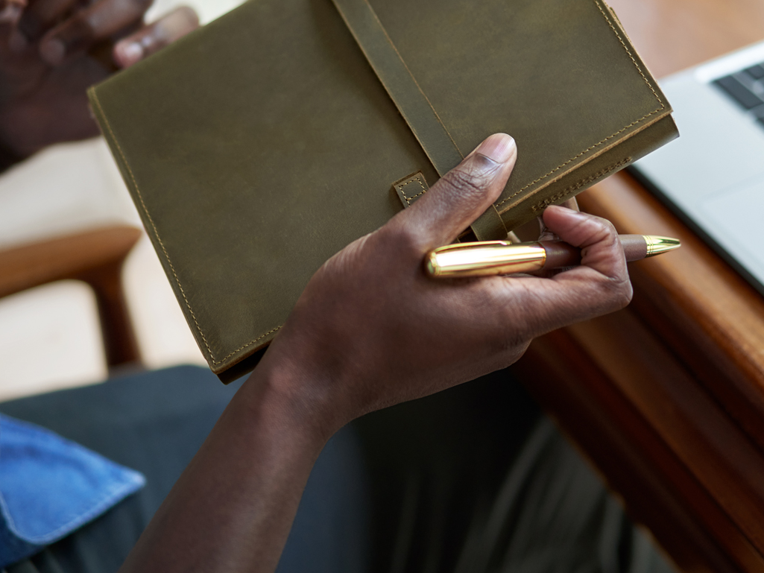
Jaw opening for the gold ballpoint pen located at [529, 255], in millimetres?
12 mm
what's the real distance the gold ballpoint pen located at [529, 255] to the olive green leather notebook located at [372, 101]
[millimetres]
113 mm
